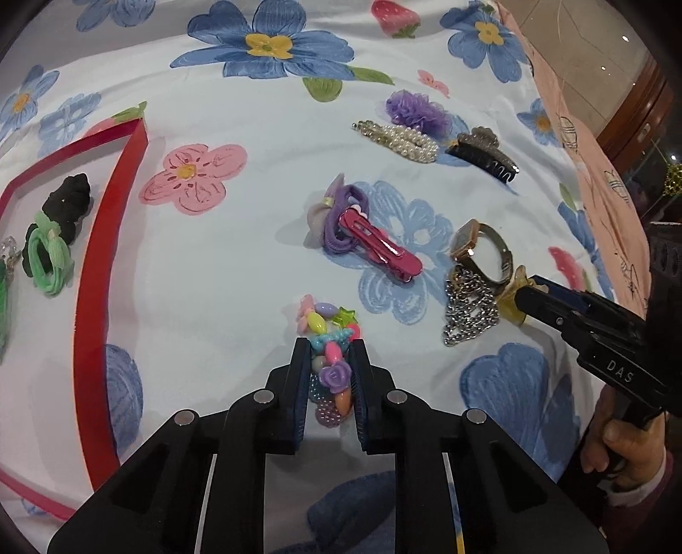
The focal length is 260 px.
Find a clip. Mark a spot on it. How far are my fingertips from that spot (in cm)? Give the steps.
Where the fingertips would meet: pixel (328, 349), depth: about 13.1 cm
Clip: pixel (403, 264), depth: about 15.3 cm
Forward = object depth - fingertip depth = 15.3 - 13.1 = 2.2 cm
Right of the fingertips: about 4.5 cm
Down from the fingertips: about -4.4 cm
Total distance = sqrt(forward^2 + right^2 + down^2) = sqrt(2.2^2 + 4.5^2 + (-4.4)^2) = 6.7 cm
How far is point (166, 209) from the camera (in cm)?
14.7
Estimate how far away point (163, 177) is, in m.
0.158
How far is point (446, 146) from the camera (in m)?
0.258
